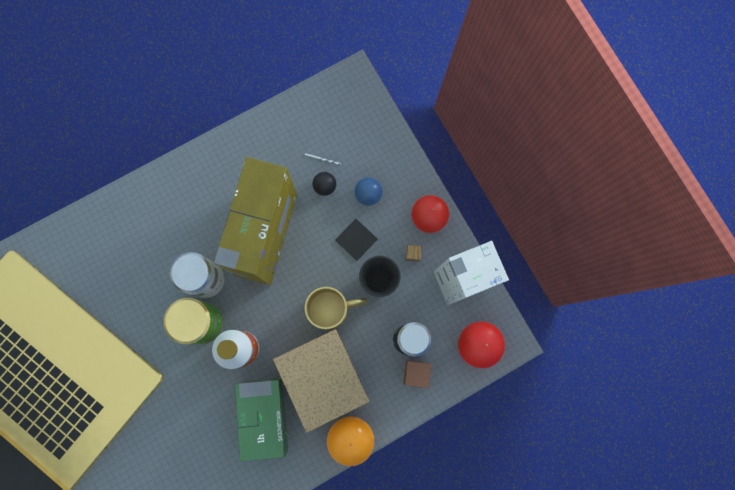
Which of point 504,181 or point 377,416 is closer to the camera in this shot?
point 377,416

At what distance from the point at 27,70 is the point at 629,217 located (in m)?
1.707

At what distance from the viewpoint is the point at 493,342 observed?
44.11 inches

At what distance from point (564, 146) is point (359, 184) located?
1.377 ft

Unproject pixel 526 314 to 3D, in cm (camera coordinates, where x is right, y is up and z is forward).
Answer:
(44.5, -19.4, 189.2)

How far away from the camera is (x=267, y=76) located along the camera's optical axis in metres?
1.977

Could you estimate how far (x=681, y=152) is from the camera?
1.970m

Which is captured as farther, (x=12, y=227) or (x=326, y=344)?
(x=12, y=227)

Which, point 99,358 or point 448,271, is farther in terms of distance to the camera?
point 99,358

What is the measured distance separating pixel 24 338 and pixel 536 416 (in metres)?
1.296

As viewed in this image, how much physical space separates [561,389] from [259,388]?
1051 mm

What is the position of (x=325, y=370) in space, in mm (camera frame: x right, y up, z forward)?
(-68, -203, 1095)

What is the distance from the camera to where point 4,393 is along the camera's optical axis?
1.148 m

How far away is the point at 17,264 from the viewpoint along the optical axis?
1182 millimetres

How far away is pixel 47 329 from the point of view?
3.827 feet

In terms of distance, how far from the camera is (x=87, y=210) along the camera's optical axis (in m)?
1.210

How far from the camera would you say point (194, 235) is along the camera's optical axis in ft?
3.962
